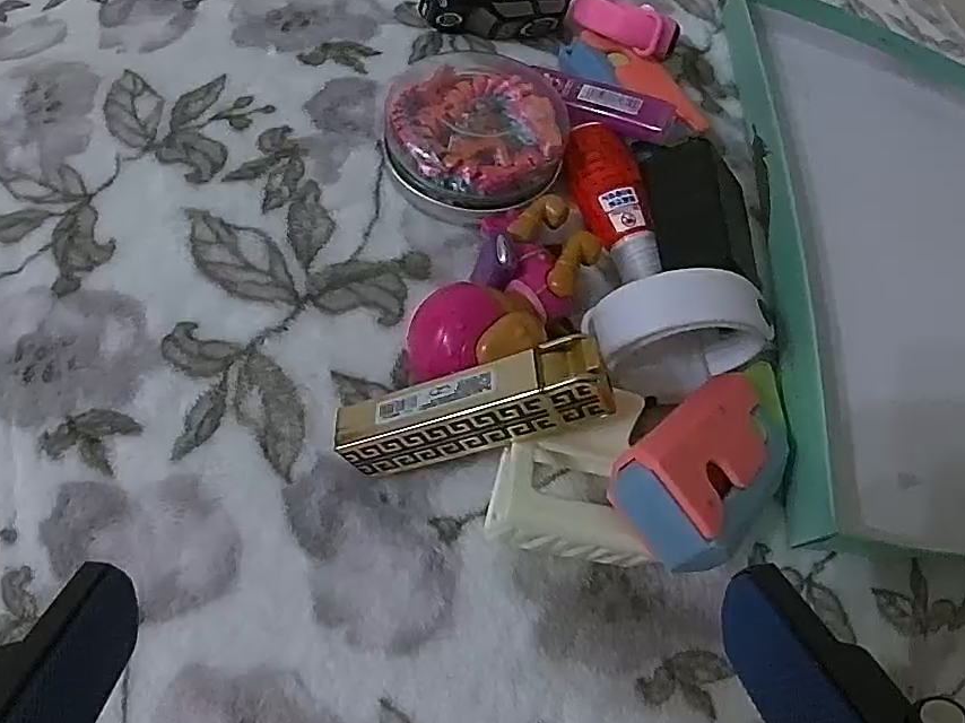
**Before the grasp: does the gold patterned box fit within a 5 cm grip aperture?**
yes

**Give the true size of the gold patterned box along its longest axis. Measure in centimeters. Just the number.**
7.9

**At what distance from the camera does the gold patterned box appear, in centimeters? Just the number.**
18.5

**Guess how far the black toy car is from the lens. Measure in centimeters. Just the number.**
27.7

